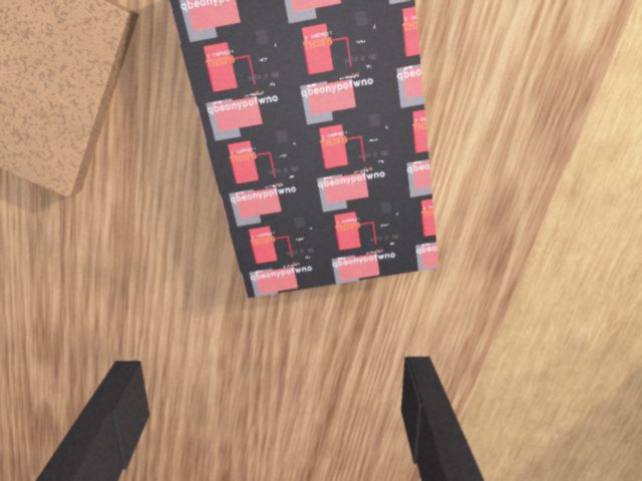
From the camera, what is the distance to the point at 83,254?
42.8 centimetres

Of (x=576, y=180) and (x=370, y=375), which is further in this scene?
(x=576, y=180)

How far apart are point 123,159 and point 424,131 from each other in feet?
0.771

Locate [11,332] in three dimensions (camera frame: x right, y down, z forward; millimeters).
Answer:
(-284, 84, 458)

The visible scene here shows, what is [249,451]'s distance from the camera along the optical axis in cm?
51.8

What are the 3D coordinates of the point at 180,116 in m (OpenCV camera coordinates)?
(-0.109, -0.095, 0.384)

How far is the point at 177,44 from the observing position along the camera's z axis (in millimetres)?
364

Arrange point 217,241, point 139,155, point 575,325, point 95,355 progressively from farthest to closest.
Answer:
point 575,325
point 95,355
point 217,241
point 139,155

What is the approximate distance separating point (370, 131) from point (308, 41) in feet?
0.243

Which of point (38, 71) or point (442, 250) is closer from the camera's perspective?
point (38, 71)

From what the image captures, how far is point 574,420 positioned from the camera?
1403mm

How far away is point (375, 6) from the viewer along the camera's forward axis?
1.063 feet

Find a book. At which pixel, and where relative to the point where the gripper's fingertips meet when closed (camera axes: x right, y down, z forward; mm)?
[314,136], offset (7, -111, 231)

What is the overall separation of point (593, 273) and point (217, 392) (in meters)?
1.065

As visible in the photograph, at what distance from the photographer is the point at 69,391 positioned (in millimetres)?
485

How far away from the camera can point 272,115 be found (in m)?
0.350

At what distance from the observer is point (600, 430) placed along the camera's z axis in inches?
55.83

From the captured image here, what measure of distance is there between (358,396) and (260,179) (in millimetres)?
248
